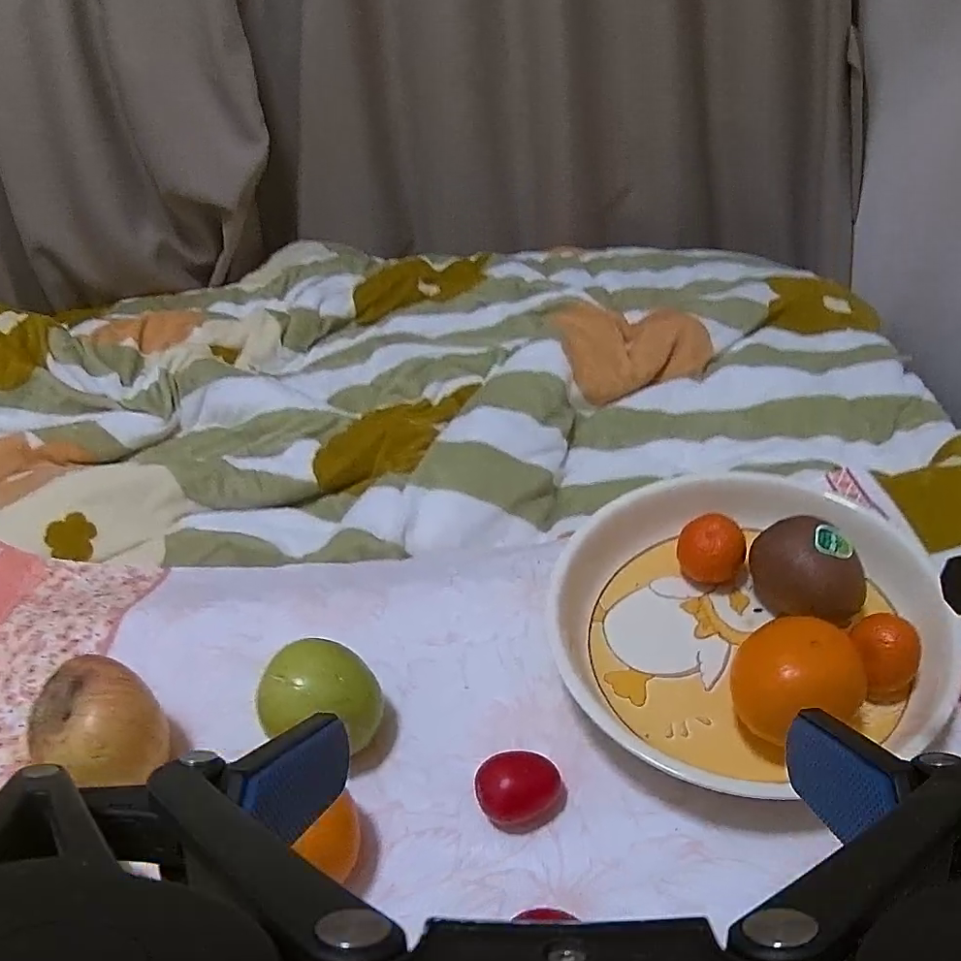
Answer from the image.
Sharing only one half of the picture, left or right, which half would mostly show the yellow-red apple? left
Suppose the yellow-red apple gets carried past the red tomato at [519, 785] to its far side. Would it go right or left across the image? right
